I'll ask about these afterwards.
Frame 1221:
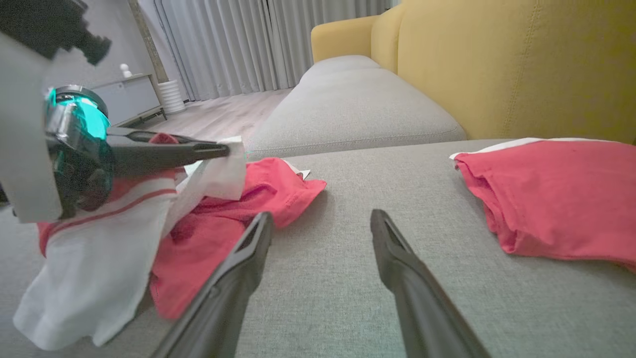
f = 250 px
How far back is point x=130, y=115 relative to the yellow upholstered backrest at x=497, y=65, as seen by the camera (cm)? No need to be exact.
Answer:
181
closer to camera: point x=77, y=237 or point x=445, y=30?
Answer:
point x=77, y=237
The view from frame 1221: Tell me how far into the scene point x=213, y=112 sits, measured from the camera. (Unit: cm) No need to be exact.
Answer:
278
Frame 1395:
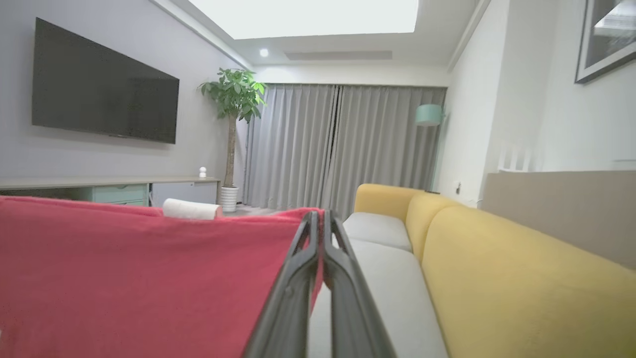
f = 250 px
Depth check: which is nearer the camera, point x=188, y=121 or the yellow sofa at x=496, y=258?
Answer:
yellow sofa at x=496, y=258
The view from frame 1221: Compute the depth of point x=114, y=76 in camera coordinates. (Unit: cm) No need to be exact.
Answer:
248
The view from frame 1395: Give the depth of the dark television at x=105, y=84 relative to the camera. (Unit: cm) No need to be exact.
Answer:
198
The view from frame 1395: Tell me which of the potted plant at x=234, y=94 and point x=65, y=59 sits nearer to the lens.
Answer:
point x=65, y=59
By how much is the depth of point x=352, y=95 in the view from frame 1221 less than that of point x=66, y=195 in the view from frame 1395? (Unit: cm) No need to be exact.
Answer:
90
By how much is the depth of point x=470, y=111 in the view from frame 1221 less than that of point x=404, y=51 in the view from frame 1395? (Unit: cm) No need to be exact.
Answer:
246
